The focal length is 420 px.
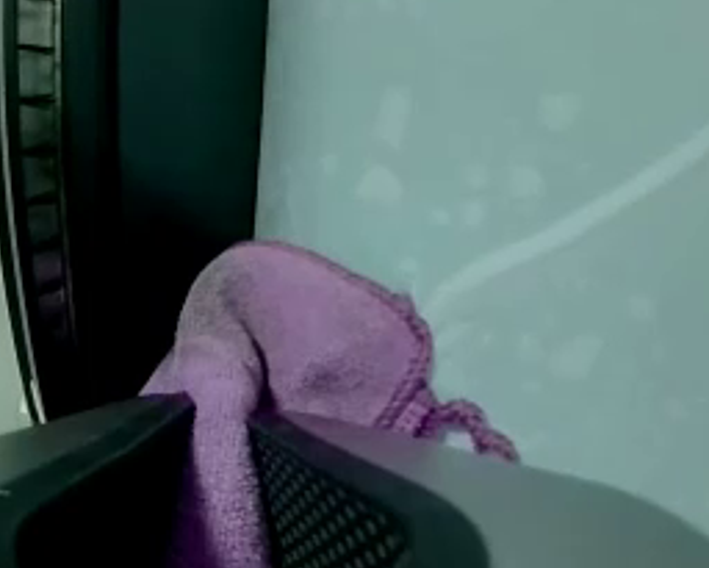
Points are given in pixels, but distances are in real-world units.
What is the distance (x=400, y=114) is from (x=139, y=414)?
0.10 meters

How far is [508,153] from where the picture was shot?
3.45 inches

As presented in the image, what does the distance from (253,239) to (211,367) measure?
0.187 feet

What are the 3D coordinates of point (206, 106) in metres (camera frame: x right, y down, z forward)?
(-0.045, -0.056, 0.117)

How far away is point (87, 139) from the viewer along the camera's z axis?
0.10 metres

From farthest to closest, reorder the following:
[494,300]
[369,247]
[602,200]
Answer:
[369,247], [494,300], [602,200]

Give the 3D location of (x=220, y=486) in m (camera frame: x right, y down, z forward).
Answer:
(-0.033, 0.055, 0.105)

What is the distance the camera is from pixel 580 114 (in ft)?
0.25

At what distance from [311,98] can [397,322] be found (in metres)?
0.07

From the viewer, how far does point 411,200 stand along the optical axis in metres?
0.11

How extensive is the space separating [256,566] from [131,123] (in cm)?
13.0

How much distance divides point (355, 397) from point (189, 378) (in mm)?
48

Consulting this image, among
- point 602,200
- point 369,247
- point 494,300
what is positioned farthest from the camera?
point 369,247

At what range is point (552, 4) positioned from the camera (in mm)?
71

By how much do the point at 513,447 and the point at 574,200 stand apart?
59mm

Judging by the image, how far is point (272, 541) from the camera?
109mm

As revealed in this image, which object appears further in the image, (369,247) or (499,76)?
(369,247)

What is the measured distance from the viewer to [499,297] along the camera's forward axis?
98 mm

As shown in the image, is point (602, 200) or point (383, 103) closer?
point (602, 200)

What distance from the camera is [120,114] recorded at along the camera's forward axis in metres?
0.10

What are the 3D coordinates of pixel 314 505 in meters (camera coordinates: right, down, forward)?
(-0.007, 0.050, 0.093)

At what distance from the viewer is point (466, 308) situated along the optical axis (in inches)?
4.11

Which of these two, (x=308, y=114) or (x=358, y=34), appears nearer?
(x=358, y=34)
